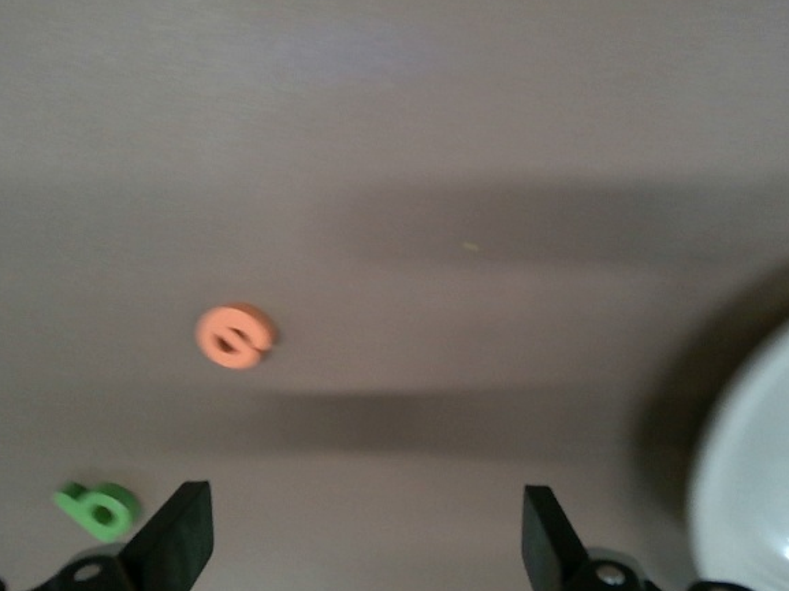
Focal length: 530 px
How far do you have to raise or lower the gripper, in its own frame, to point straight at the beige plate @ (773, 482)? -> 2.3 centimetres down.
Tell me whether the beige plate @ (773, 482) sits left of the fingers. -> no
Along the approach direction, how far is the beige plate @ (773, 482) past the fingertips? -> About 5.6 centimetres.
